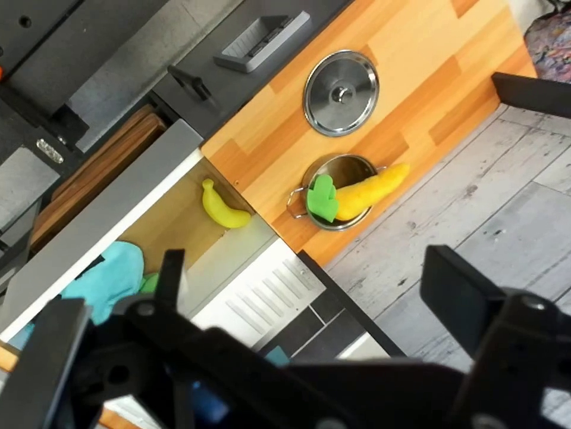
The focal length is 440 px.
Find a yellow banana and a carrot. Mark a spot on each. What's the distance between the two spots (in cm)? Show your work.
Yellow banana: pixel (221, 209), depth ≈ 63.3 cm
Carrot: pixel (367, 193), depth ≈ 55.8 cm
Gap across the image ≈ 19.0 cm
Depth gap = 63.3 − 55.8 = 7.5 cm
Straight-line distance = √(gap across the image² + depth gap²) = √(19.0² + 7.5²) = 20.4 cm
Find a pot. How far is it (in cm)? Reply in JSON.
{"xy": [346, 170], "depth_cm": 57.0}
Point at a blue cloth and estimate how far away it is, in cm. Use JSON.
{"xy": [114, 270], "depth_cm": 61.5}
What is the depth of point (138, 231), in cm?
63.7
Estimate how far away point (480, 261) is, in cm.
46.9
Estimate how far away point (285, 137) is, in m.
0.527
